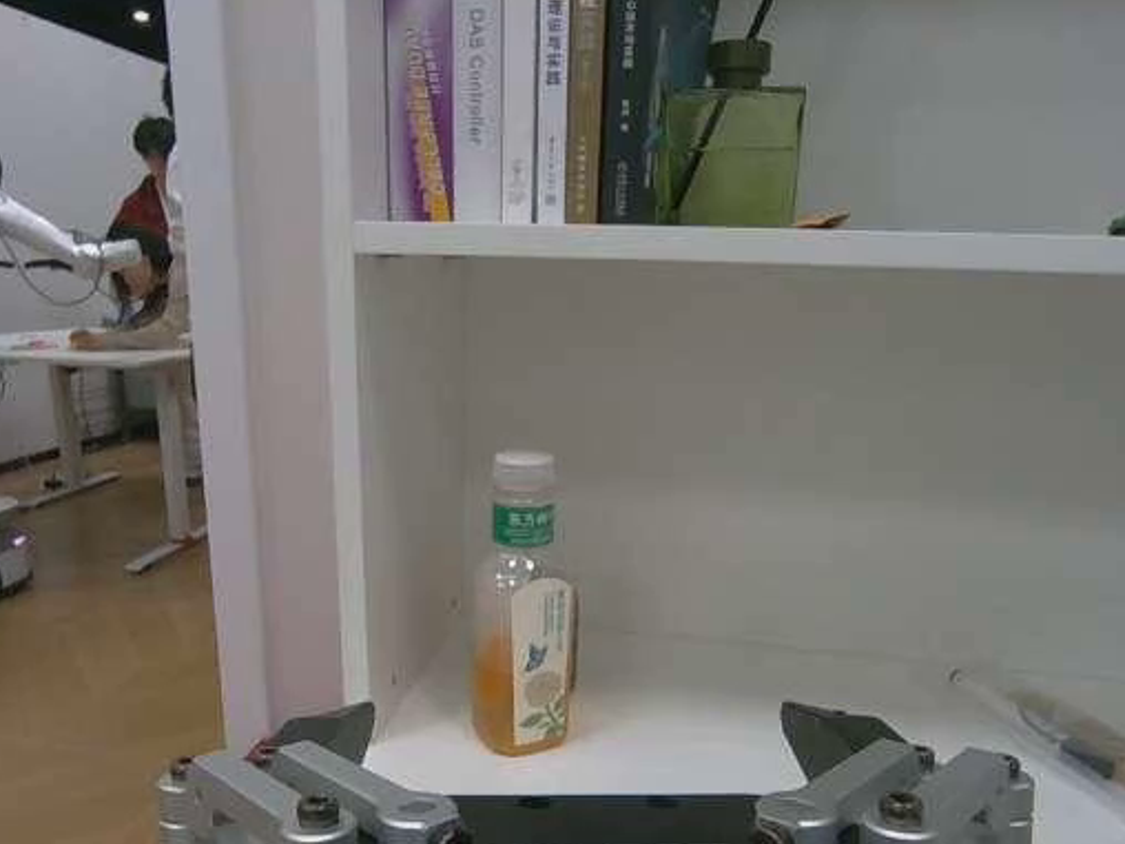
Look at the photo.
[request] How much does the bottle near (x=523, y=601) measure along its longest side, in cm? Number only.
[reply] 20.5
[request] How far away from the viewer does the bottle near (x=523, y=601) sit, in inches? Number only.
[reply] 22.1
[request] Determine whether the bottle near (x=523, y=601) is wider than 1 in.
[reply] yes
